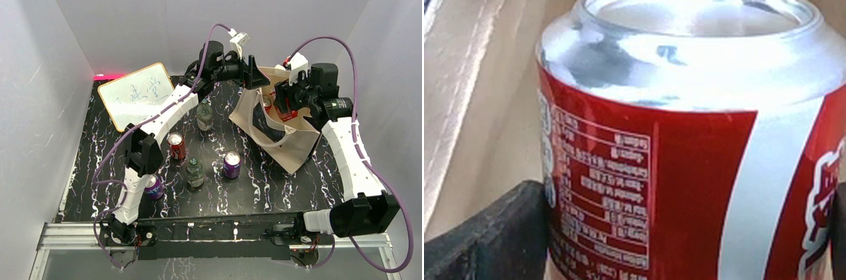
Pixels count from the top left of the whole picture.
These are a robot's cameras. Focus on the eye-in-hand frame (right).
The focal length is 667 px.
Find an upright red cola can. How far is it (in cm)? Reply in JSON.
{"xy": [682, 267], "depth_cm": 12.3}
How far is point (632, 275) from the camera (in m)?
0.125
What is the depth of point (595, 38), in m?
0.119
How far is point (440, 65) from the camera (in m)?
0.160
